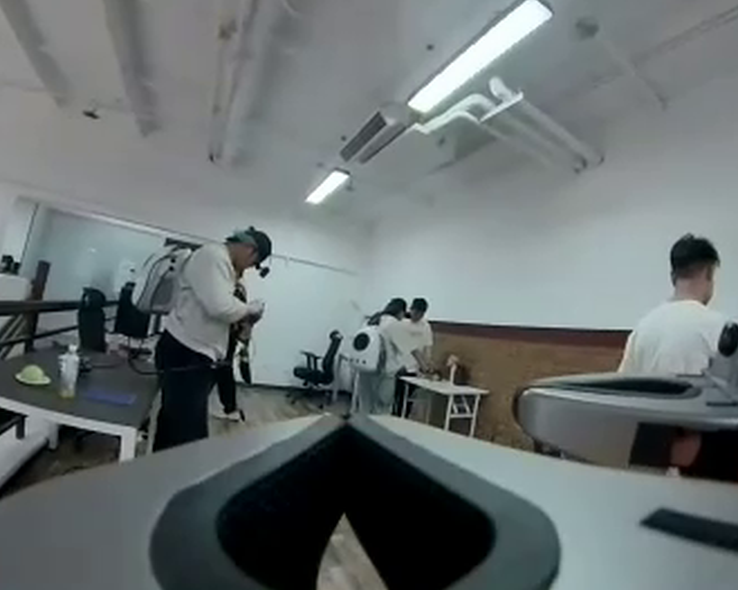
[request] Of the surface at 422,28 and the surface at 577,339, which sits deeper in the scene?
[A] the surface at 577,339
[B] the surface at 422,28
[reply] A
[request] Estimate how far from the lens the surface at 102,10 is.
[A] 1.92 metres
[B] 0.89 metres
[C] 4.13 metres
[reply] A
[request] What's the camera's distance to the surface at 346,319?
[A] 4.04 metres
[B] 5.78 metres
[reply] B
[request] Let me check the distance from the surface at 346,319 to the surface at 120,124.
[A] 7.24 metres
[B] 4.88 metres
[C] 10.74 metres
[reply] B
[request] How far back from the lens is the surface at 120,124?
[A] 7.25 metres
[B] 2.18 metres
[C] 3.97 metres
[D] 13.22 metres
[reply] C
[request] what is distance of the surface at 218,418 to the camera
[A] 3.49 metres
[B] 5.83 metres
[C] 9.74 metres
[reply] A
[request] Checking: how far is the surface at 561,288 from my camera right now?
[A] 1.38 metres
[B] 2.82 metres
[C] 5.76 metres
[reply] B
